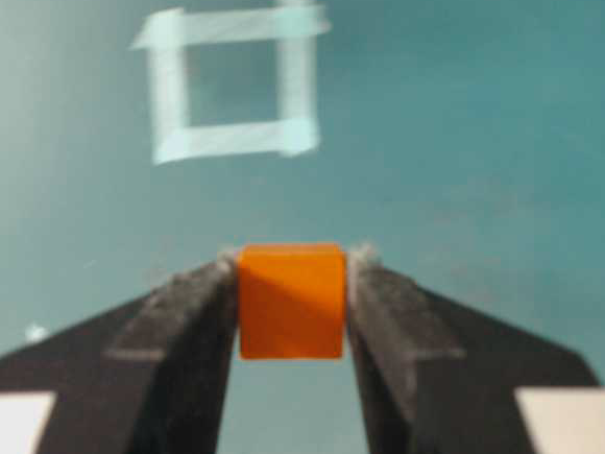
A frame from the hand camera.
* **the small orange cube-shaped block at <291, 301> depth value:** 151 millimeters
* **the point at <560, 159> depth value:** 288 millimeters
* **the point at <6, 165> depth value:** 281 millimeters
